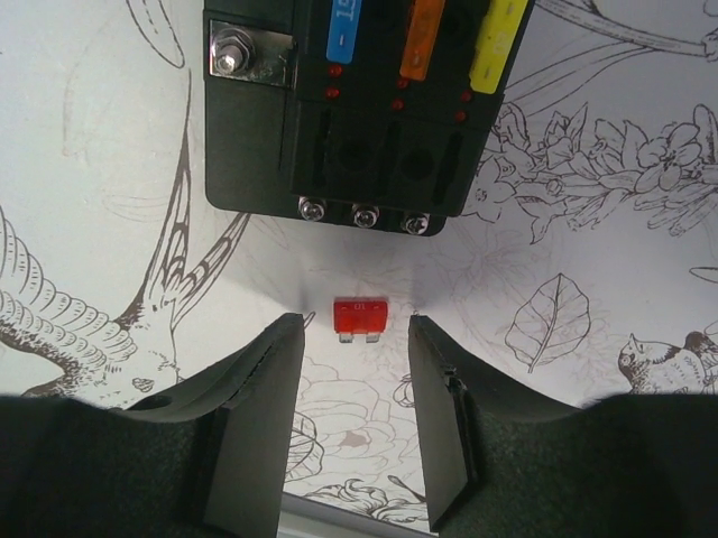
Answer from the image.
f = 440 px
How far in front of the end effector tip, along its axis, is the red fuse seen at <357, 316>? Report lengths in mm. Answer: 5 mm along the approach axis.
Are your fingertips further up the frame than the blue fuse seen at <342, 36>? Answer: No.
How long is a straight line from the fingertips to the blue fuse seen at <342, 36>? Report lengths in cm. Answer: Looks like 9.1 cm.
